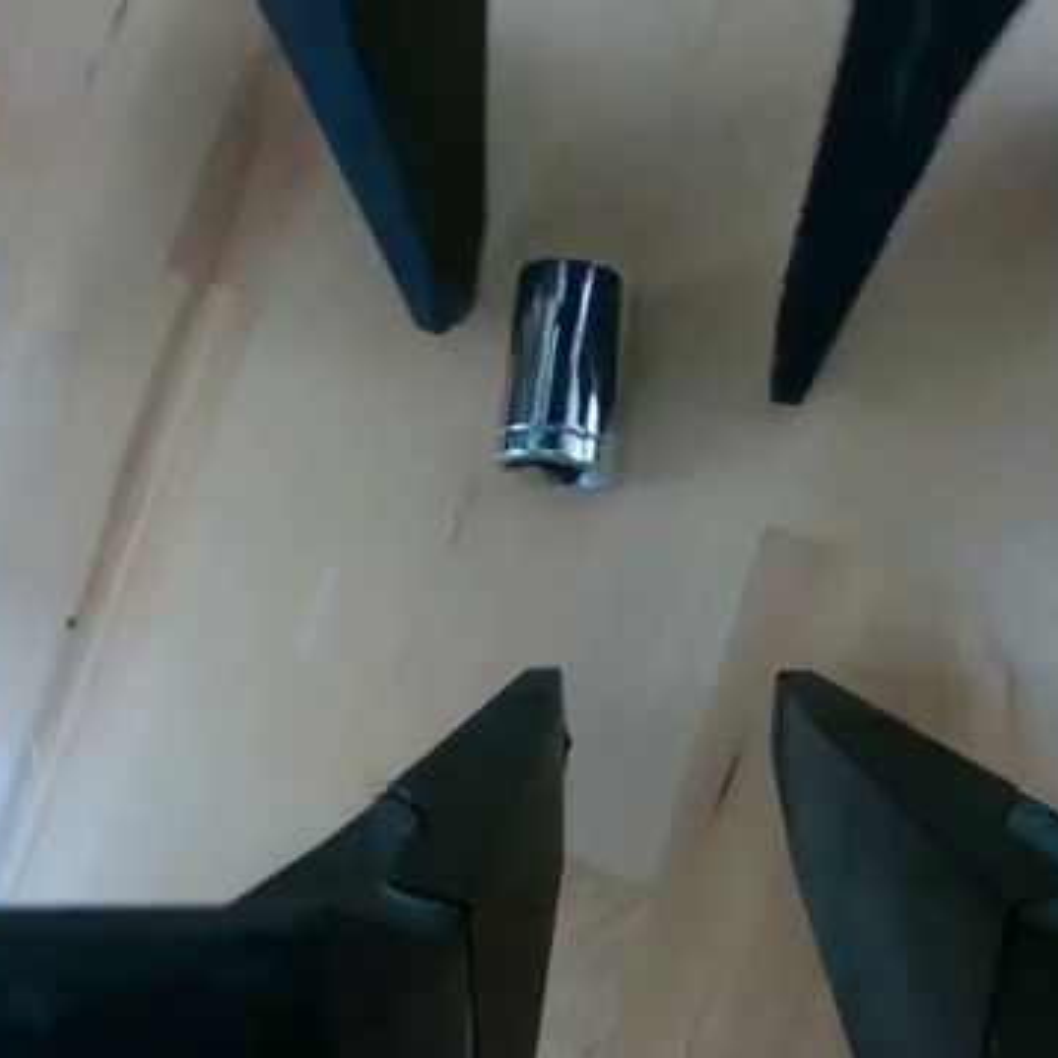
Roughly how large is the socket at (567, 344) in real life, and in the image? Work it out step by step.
Real size ≈ 2.9 cm
Edge pixels: (550, 476), (579, 260)
Size in pixels = √((579 - 550)² + (476 - 260)²) = 218 px
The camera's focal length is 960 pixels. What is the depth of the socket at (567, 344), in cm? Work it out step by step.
Depth = focal length × real size / size in pixels = 960 × 2.9 / 218 = 12.8 cm
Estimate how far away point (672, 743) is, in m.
0.123
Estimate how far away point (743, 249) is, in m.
0.134
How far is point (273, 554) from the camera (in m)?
0.145
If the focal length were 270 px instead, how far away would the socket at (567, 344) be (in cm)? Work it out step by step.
Depth = focal length × real size / size in pixels = 270 × 2.9 / 218 = 3.6 cm
